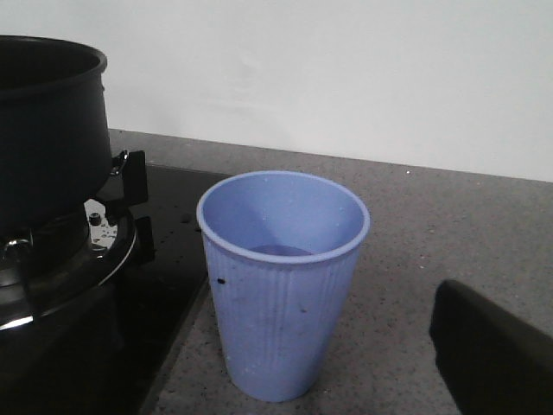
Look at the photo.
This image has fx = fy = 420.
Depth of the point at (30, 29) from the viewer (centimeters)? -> 52.6 cm
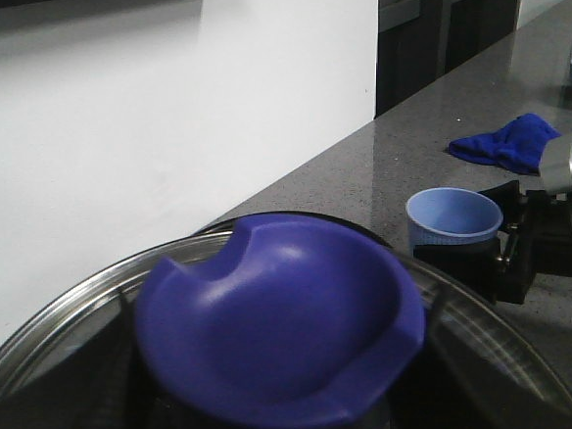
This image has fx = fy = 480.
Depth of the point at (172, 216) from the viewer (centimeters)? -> 58.7 cm
